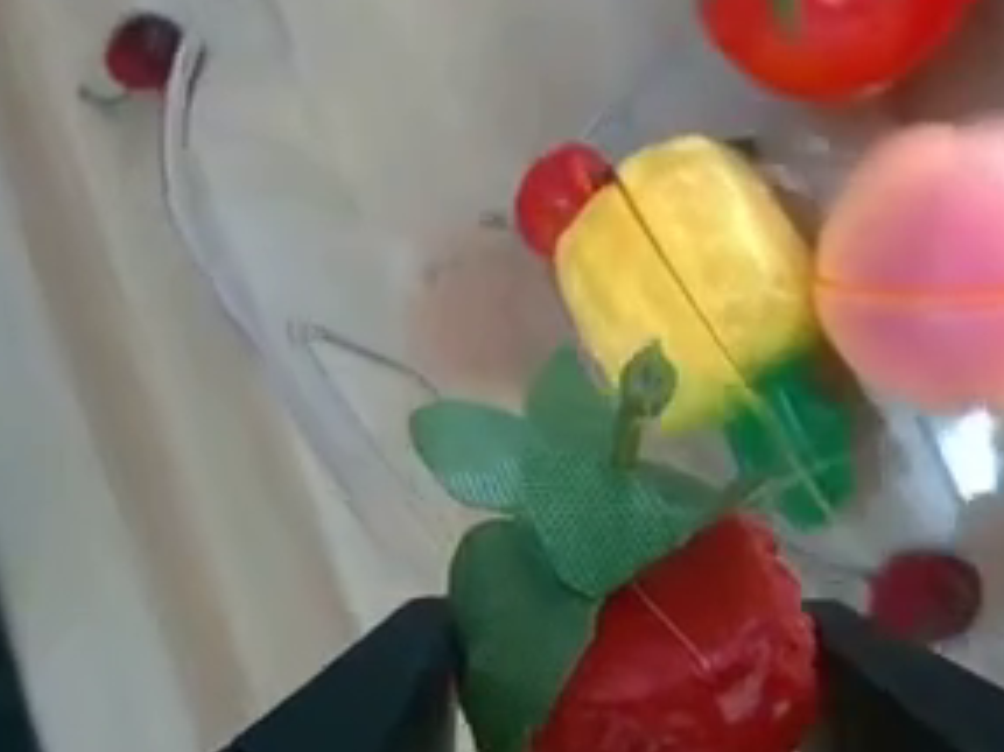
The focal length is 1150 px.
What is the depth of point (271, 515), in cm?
32.2
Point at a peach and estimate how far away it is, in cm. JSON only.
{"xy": [974, 264], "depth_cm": 18.5}
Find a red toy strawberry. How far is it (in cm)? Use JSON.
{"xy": [624, 592], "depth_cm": 9.5}
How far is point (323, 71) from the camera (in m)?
0.313
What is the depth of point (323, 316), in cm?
31.3
